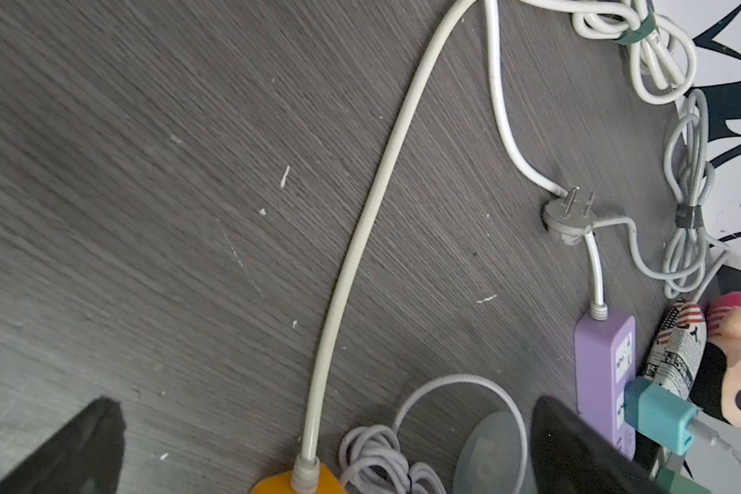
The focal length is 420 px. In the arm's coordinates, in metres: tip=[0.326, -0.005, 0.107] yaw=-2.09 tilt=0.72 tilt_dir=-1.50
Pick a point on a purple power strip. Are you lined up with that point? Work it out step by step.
Purple power strip: pixel (604, 339)
Where the gripper would land if lowered vertically: (181, 303)
Error right in the image ~ 0.352 m
Error up in the image ~ -0.100 m
Image right, in the arm's axes = (cos(yaw), sin(yaw)) = (cos(-2.09), sin(-2.09)) = (-0.496, -0.868)
Image up, in the arm's axes = (-sin(yaw), cos(yaw)) = (0.868, -0.496)
Move = error right * image right + error up * image up = 0.352 * (-0.496, -0.868) + (-0.100) * (0.868, -0.496) = (-0.261, -0.256) m
Target = tip + move = (0.326, -0.005) + (-0.261, -0.256) = (0.065, -0.261) m
Length of the move = sqrt((-0.261)**2 + (-0.256)**2) = 0.366 m
Lined up (within 0.02 m)? 0.366 >= 0.02, so no
